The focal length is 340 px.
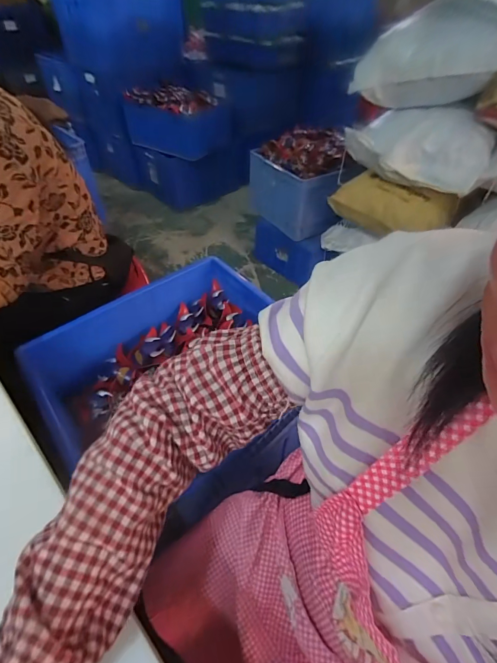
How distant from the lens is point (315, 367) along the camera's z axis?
0.239 meters

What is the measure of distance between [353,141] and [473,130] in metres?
0.355

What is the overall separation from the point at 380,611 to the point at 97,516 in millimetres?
228

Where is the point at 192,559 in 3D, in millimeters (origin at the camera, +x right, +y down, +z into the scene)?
(-87, 357, 532)

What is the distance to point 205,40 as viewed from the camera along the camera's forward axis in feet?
7.097

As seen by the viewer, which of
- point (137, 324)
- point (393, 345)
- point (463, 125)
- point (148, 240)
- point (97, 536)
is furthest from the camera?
point (148, 240)

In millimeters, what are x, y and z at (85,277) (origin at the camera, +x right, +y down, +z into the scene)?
(-389, -130, 816)

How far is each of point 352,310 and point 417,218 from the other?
1.198 meters

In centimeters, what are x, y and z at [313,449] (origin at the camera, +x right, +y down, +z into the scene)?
(5.3, 9.6, 27.8)

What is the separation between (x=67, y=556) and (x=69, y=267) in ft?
2.231

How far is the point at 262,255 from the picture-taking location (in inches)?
72.75

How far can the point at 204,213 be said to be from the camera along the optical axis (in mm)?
2130

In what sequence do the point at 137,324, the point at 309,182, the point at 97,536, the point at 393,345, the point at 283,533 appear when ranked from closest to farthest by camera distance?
the point at 393,345 → the point at 97,536 → the point at 283,533 → the point at 137,324 → the point at 309,182

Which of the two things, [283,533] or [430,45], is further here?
[430,45]

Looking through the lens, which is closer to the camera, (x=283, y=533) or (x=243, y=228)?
(x=283, y=533)

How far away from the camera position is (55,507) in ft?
1.427

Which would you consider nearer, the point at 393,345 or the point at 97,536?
the point at 393,345

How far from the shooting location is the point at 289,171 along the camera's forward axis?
1.430m

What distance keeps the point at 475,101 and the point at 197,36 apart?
6.326 feet

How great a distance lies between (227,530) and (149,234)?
5.931 feet

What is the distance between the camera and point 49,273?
760 millimetres

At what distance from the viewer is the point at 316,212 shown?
5.141 feet

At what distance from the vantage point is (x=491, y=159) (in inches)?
40.45
